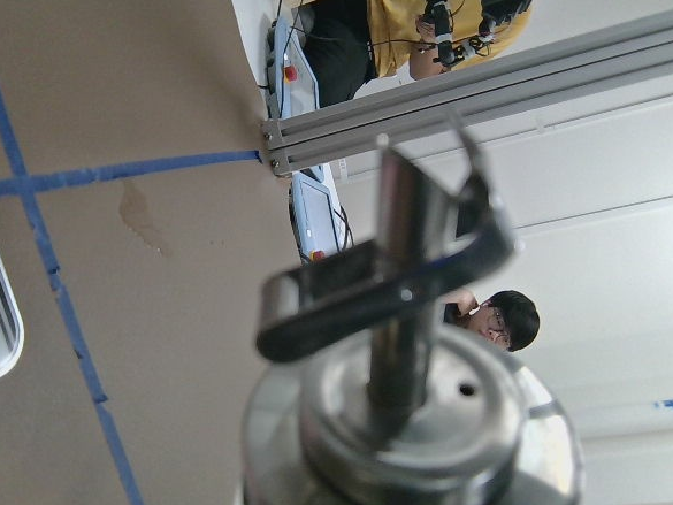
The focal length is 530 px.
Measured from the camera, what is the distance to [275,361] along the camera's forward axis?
138 millimetres

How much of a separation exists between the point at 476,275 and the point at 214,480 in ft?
1.12

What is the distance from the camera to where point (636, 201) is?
223.6 centimetres

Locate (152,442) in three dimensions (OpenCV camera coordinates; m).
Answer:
(-0.120, 0.124, 0.344)

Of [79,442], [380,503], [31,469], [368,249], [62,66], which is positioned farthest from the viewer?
[62,66]

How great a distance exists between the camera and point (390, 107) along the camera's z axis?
592 millimetres

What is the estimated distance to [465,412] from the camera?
5.83 inches

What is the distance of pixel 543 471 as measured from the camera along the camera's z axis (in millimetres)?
141

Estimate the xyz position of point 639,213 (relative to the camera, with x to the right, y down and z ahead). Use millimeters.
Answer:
(1262, -163, 2235)

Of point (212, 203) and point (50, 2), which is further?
point (212, 203)

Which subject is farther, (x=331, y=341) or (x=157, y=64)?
(x=157, y=64)

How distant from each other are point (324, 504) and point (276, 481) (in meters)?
0.01

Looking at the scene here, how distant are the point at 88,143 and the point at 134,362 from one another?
14.6 centimetres

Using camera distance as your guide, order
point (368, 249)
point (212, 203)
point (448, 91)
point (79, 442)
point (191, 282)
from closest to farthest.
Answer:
point (368, 249) < point (79, 442) < point (191, 282) < point (212, 203) < point (448, 91)

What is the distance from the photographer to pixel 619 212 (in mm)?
2252

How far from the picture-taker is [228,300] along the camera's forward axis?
48.1cm

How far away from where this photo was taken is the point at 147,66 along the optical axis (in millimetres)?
431

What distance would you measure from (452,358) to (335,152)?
18.89 inches

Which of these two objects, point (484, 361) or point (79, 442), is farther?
point (79, 442)

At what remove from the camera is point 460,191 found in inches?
5.86

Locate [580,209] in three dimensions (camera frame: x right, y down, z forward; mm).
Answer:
(1044, -182, 2293)

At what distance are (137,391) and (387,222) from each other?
0.27 meters

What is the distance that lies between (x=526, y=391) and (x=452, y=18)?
131.4 centimetres
